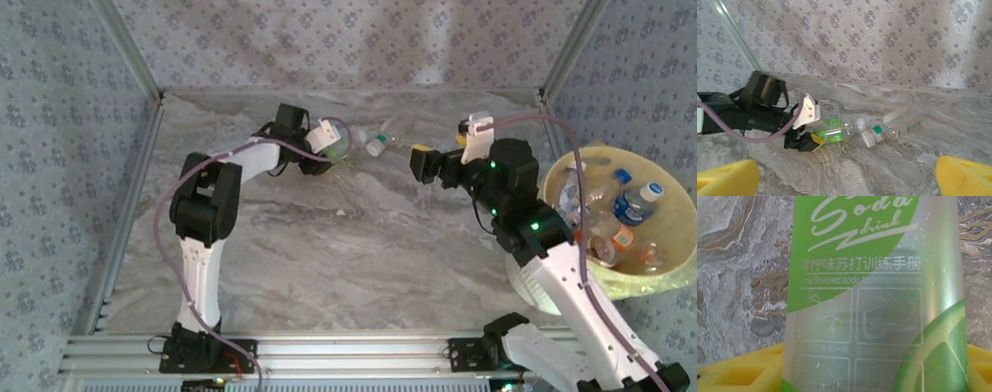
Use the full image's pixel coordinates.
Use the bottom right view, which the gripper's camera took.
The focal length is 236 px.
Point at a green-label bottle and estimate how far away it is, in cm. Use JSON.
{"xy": [874, 272], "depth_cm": 6.2}
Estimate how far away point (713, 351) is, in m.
0.131
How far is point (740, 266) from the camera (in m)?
0.141
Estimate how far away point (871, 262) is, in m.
0.062
